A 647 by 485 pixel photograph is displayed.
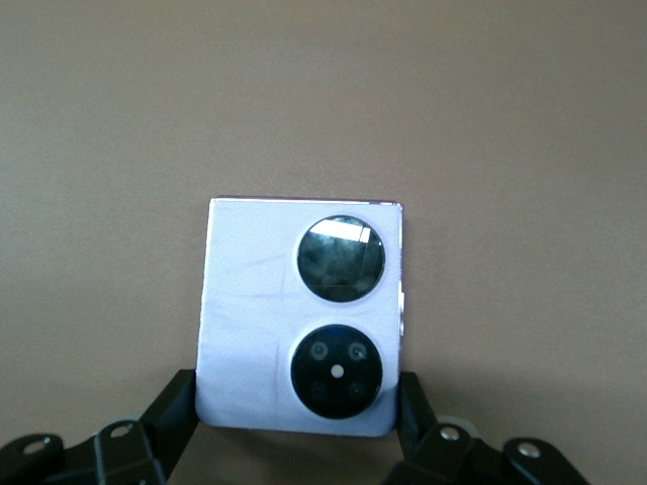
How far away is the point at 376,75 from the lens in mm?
177

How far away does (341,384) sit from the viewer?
135mm

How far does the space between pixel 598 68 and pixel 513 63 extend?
0.121ft

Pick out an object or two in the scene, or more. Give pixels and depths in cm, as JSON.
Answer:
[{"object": "lavender phone", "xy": [299, 315], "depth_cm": 14.1}]

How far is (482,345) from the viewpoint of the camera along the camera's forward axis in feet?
0.51

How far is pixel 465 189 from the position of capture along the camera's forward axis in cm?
16.5

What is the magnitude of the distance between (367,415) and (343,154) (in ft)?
0.35

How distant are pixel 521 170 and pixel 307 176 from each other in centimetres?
9.1

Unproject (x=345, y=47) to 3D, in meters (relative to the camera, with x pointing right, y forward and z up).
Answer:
(0.009, 0.180, 0.091)

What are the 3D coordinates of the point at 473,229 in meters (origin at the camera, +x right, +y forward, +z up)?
(0.061, 0.162, 0.006)

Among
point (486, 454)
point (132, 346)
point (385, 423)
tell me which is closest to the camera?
point (486, 454)

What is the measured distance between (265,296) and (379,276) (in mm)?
42

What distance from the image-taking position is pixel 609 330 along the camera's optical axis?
0.15 m

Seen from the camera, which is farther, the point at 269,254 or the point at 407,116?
the point at 407,116

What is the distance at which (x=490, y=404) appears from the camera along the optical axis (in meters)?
0.15

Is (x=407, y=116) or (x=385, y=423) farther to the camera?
(x=407, y=116)

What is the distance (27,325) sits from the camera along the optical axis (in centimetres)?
16.7

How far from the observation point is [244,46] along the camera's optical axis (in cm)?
18.4
